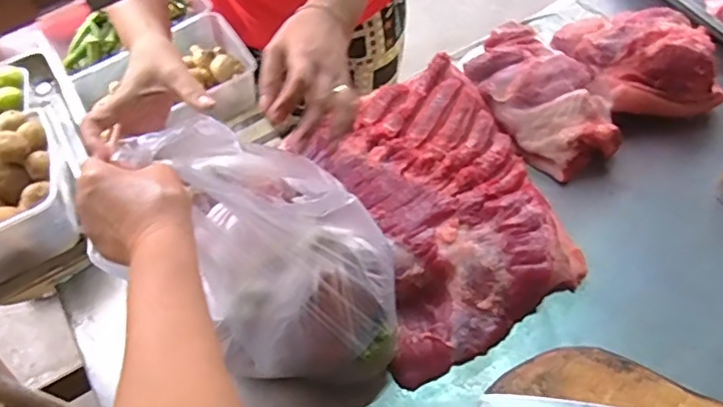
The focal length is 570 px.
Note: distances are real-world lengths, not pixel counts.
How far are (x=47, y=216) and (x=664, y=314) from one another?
2.393 feet

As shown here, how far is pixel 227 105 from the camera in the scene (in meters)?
0.86

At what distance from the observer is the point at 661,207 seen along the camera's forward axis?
745 mm

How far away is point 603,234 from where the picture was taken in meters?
0.73

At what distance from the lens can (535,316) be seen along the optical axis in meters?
0.68

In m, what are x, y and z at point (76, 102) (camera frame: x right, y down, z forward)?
(-0.437, -0.154, 0.877)

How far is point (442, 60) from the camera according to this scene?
0.80 meters

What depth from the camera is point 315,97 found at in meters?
0.49

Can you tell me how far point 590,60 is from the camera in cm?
79.1

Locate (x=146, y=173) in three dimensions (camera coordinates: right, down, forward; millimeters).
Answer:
(-165, -23, 439)

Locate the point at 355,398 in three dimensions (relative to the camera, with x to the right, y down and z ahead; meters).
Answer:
(-0.006, 0.215, 0.631)

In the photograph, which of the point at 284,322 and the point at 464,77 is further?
the point at 464,77

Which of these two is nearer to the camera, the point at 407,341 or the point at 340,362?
the point at 340,362

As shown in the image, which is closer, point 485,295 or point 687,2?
point 485,295

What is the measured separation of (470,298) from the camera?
66.2 cm

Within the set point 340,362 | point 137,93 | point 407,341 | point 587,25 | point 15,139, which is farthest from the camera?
point 587,25

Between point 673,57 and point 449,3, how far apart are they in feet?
4.81

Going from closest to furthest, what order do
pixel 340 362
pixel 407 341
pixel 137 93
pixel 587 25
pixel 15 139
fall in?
pixel 137 93 < pixel 340 362 < pixel 407 341 < pixel 15 139 < pixel 587 25

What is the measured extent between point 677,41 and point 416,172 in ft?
1.28

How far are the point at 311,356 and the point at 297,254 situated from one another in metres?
0.10

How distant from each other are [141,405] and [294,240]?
258 millimetres

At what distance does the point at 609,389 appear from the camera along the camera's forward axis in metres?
0.54

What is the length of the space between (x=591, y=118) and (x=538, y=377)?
0.36 m
